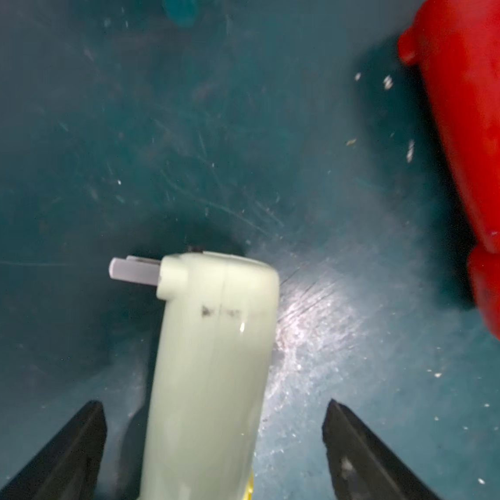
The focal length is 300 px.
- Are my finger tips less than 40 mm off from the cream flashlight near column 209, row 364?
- yes
